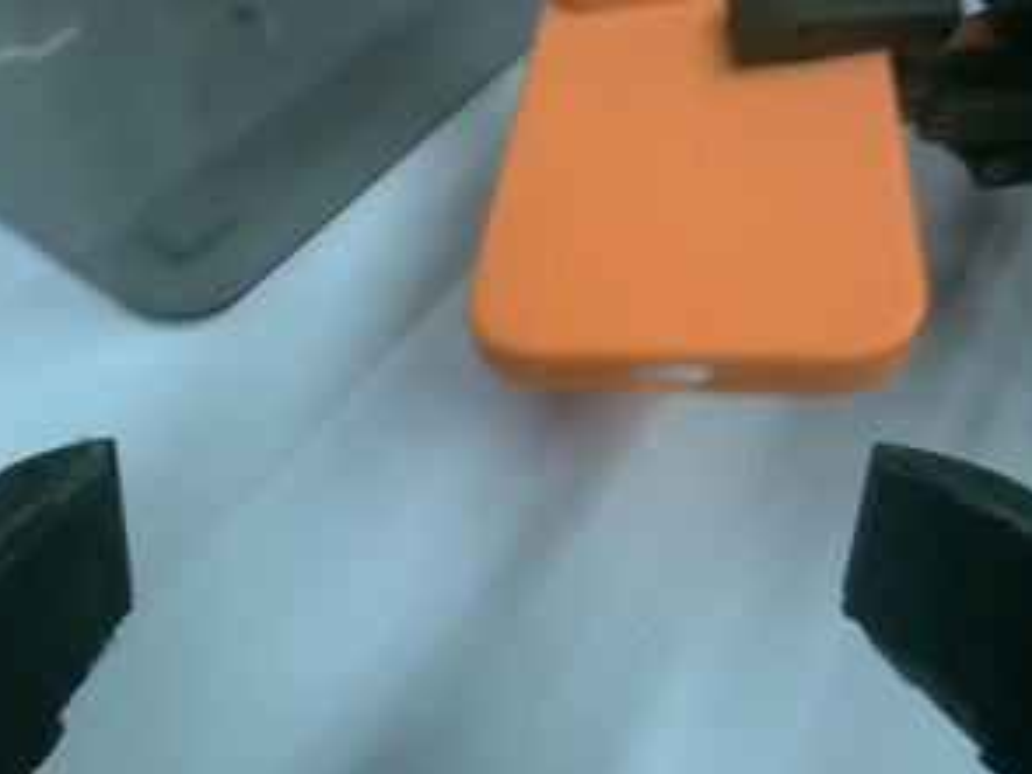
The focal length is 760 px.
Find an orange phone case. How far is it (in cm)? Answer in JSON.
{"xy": [701, 260], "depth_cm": 13.2}
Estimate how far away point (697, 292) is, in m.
0.128
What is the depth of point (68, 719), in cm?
14.7
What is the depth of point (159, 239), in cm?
20.5
